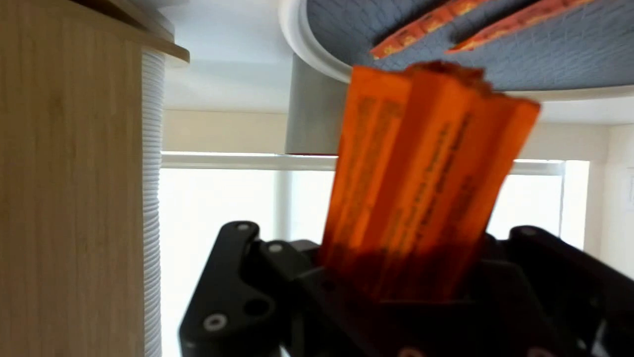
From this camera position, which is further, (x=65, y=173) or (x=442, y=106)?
(x=65, y=173)

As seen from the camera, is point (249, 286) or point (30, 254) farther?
point (30, 254)

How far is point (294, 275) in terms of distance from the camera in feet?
0.35

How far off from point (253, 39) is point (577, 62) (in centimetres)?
28.7

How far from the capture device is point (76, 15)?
0.718ft

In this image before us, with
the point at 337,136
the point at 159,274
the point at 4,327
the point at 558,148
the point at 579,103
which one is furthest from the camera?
the point at 558,148

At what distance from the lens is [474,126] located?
88 mm

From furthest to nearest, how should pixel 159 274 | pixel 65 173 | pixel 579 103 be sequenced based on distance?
pixel 579 103 > pixel 159 274 > pixel 65 173

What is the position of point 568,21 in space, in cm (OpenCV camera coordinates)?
(15.2, -9.7, 22.2)

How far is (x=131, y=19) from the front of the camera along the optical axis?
26.1cm

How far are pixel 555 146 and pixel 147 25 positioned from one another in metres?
1.08

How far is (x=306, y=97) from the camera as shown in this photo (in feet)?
1.22

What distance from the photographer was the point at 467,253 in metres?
0.10

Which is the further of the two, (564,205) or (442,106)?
(564,205)

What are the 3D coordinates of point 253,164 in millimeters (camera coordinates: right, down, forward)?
(-177, -42, 978)

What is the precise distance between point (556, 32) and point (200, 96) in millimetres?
584

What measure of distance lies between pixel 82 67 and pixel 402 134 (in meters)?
0.22

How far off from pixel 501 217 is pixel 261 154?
2.441 feet

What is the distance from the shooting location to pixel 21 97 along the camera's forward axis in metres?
0.20

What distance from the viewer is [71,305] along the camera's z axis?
0.22 metres

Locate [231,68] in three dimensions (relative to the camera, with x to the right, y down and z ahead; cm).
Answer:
(-11.3, -14.3, 46.5)

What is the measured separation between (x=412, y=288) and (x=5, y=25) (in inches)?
9.18

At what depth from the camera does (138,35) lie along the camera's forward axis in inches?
10.19
